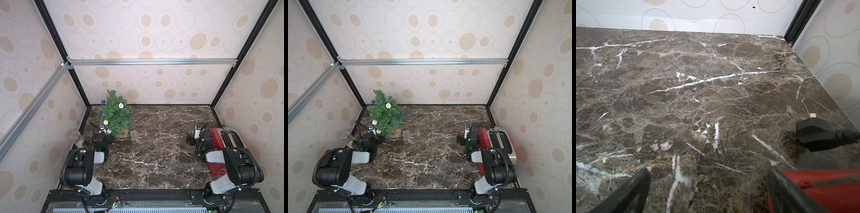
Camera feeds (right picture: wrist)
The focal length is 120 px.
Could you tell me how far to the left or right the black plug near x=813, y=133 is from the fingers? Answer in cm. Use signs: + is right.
13.7
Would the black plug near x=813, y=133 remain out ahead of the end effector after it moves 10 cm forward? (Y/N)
N.
